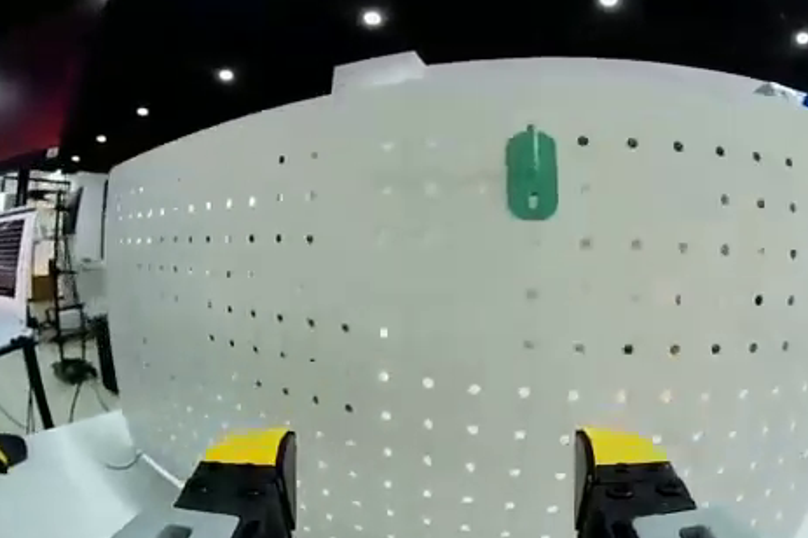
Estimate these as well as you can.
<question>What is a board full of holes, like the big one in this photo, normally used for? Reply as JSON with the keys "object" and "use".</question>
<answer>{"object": "pegboard", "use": "holding hooks or pegs so that tools and other items can be hung up"}</answer>
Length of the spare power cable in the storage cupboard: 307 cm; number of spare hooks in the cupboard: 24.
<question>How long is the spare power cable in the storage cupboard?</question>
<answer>The spare power cable is 307 cm long.</answer>
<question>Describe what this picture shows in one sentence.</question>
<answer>Two black gripper fingers with yellow parts point towards a large perforated board with a single coloured piece mounted on it, in a room with a dark ceiling and small bright lights.</answer>
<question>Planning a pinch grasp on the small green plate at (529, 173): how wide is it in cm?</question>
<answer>Roughly 2.5 centimeters</answer>
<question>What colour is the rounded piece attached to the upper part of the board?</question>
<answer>Green</answer>
